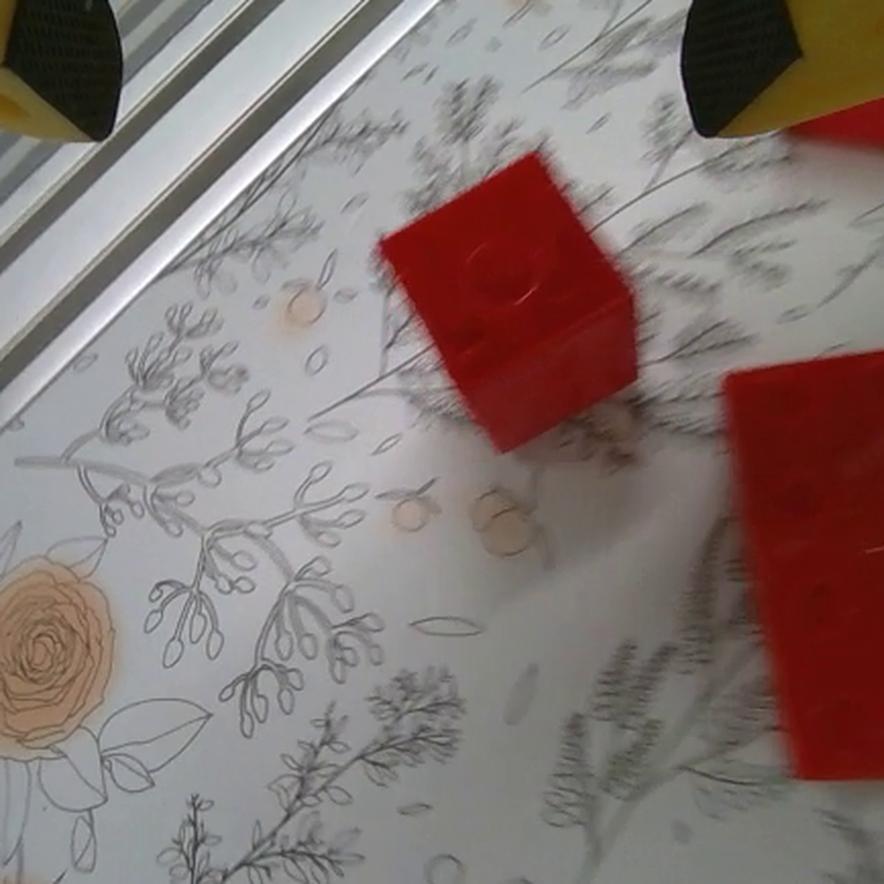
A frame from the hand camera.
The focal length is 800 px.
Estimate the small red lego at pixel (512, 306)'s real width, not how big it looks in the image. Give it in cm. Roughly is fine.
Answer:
My estimate is 3 centimetres.
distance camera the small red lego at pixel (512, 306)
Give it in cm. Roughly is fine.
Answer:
Looks like 12 centimetres.
